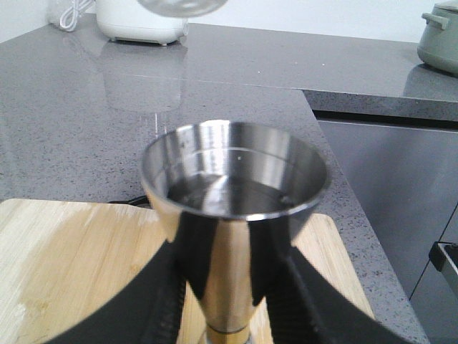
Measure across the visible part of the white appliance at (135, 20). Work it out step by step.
True size: about 21.0 cm
Endpoints: (96, 17), (187, 26)
Size in pixels = sqrt((187 - 96)^2 + (26 - 17)^2) = 91 px
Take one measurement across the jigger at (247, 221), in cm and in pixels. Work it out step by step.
True size: about 4.0 cm
Endpoints: (173, 249), (323, 194)
Size in pixels = sqrt((323 - 173)^2 + (249 - 194)^2) = 160 px
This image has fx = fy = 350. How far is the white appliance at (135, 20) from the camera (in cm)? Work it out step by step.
Depth = focal length * true size / size in pixels = 350 * 21.0 / 91 = 80.8 cm
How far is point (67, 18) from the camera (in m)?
0.91
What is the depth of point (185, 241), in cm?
8.0
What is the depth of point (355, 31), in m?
1.20
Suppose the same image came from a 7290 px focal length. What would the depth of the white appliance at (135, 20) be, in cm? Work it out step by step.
Depth = focal length * true size / size in pixels = 7290 * 21.0 / 91 = 1682.3 cm
